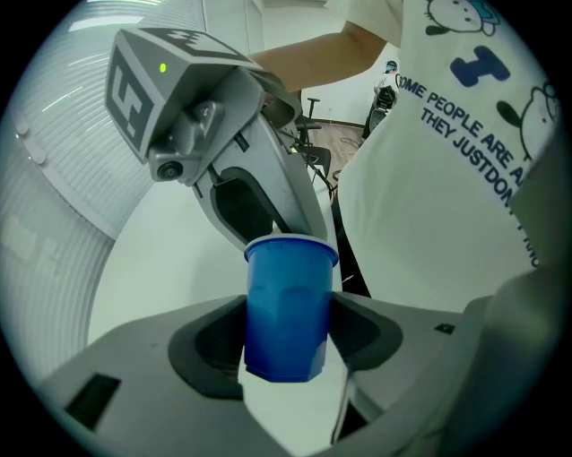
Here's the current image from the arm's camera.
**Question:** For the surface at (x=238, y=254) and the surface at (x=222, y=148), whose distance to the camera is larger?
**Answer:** The surface at (x=238, y=254)

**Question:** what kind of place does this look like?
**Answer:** a bright indoor room, like an office or lab

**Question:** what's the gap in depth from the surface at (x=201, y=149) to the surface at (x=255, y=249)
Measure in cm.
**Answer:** 3.0 cm

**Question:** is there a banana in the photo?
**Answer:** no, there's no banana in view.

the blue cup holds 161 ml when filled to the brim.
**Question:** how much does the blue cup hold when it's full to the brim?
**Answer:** it holds 161 ml.

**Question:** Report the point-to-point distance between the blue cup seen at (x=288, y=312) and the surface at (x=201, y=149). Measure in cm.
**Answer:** 11.6 cm

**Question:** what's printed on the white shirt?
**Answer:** it has cartoon dog-like characters and dark blue lettering on it.

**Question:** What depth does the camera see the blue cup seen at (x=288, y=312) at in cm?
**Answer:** 7.9 cm

